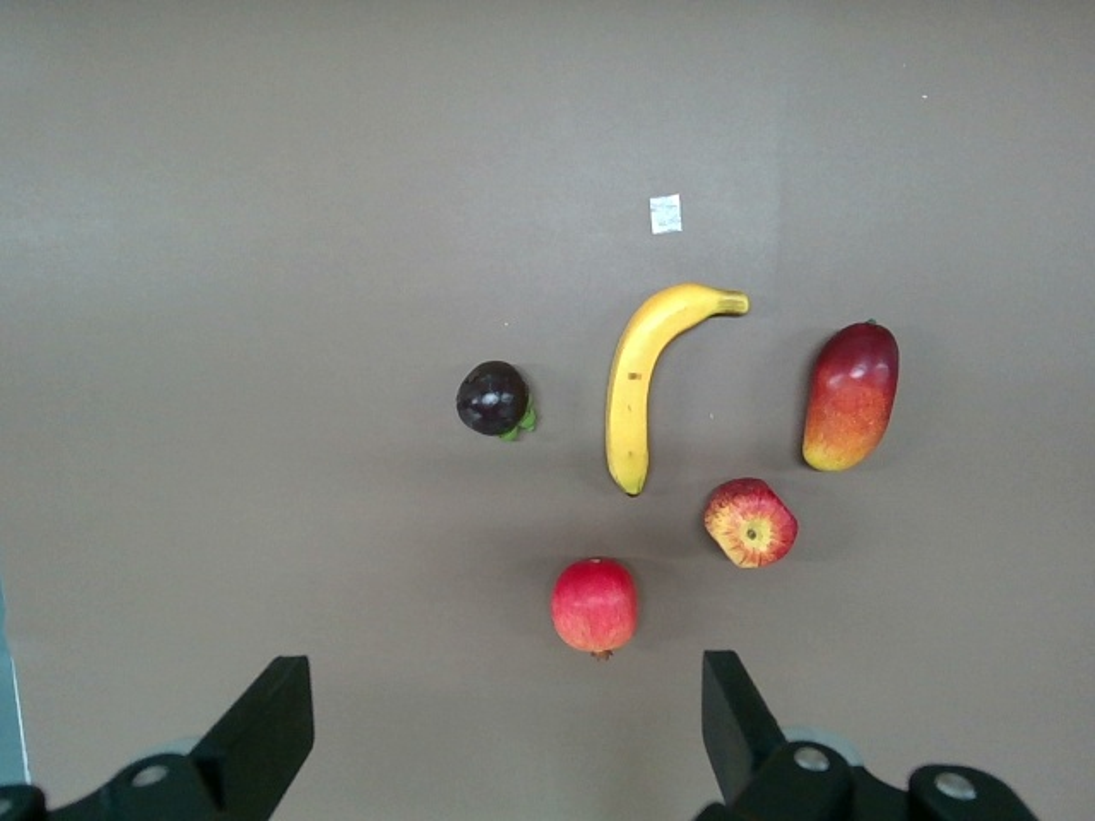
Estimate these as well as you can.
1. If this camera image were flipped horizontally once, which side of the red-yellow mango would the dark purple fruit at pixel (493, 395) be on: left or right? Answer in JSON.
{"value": "right"}
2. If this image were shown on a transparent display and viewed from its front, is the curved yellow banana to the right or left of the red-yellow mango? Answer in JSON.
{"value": "left"}
